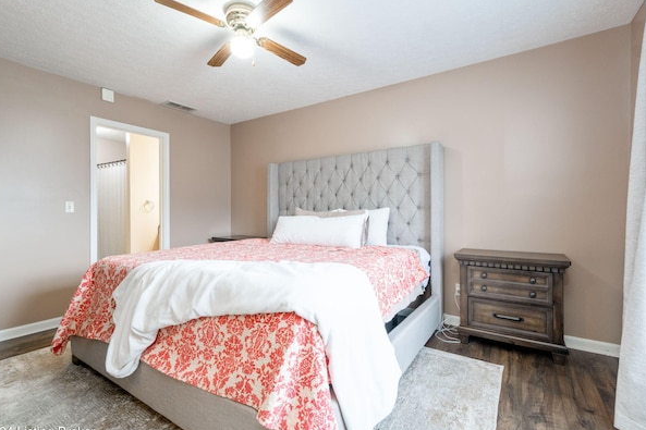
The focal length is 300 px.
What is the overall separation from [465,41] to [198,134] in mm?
3414

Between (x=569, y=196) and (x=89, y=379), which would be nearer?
(x=89, y=379)

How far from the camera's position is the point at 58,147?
2964mm

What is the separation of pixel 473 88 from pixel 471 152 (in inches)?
22.9

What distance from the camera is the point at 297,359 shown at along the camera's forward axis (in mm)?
1088

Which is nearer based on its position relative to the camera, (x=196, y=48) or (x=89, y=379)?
(x=89, y=379)

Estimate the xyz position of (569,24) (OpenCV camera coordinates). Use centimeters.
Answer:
(177, -137, 222)

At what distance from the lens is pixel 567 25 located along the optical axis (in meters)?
2.23

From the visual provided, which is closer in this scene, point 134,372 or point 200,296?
point 200,296

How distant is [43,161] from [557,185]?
4.55m

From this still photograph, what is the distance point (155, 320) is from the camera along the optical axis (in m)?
1.43

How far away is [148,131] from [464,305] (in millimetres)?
3876

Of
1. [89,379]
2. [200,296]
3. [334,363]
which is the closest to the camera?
[334,363]

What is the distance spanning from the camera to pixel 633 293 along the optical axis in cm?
144

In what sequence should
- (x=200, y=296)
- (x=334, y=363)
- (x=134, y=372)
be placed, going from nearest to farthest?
1. (x=334, y=363)
2. (x=200, y=296)
3. (x=134, y=372)

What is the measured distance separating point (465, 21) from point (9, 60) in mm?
3785

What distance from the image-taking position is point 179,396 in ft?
4.58

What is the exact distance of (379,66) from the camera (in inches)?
111

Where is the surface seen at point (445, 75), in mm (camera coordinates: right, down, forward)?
(1158, -1323, 2919)

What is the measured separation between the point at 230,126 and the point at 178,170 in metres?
1.14

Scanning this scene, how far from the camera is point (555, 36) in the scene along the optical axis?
7.76 ft

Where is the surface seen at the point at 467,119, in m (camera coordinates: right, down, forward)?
(1.33, -0.88, 2.81)

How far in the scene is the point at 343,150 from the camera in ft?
11.7
